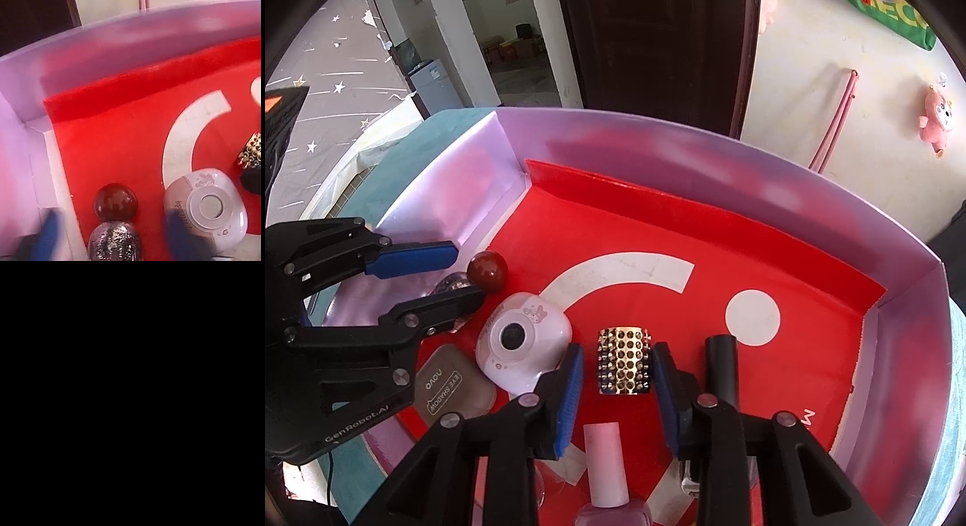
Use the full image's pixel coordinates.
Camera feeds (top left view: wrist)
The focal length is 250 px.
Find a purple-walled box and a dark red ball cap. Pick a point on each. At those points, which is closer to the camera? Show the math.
Purple-walled box: pixel (17, 144), depth: about 16.5 cm
Dark red ball cap: pixel (115, 202), depth: about 13.3 cm
Comparison: 13.3 < 16.5
Closer: dark red ball cap
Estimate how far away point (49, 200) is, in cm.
16.1
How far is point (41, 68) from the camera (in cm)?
15.0
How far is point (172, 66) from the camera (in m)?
0.167
